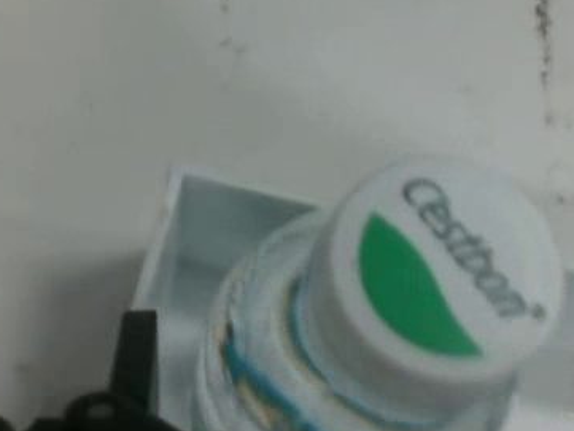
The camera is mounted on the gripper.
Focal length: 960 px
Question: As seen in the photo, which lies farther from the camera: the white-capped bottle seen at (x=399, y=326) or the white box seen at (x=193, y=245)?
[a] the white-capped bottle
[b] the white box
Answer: [b] the white box

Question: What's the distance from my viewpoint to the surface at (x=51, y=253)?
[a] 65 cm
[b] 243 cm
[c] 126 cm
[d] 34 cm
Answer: [d] 34 cm

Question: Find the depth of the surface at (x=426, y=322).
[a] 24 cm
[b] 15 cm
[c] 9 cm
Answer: [b] 15 cm

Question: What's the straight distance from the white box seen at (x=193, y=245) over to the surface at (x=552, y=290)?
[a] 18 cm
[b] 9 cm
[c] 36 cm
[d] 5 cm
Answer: [a] 18 cm

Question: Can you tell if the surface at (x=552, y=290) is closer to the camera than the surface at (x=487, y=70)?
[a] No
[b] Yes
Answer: [b] Yes

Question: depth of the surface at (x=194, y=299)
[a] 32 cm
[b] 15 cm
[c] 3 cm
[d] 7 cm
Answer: [a] 32 cm

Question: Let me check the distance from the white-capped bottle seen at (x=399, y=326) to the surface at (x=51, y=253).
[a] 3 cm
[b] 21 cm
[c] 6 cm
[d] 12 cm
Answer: [b] 21 cm

